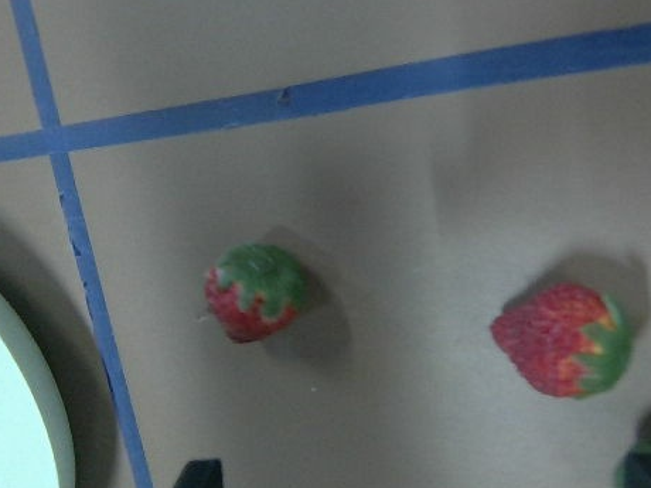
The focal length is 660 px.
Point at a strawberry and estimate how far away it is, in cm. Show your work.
Position in the image: (568, 338)
Edges: (519, 368), (621, 317)
Size in the image = sqrt((621 - 519)^2 + (368 - 317)^2) = 114 px
Physical size: about 3.0 cm
Distance from the camera = focal length * physical size / size in the image = 660 * 3.0 / 114 = 17.4 cm
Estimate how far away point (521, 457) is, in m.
0.211
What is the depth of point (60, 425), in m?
0.258
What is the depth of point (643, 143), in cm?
17.4
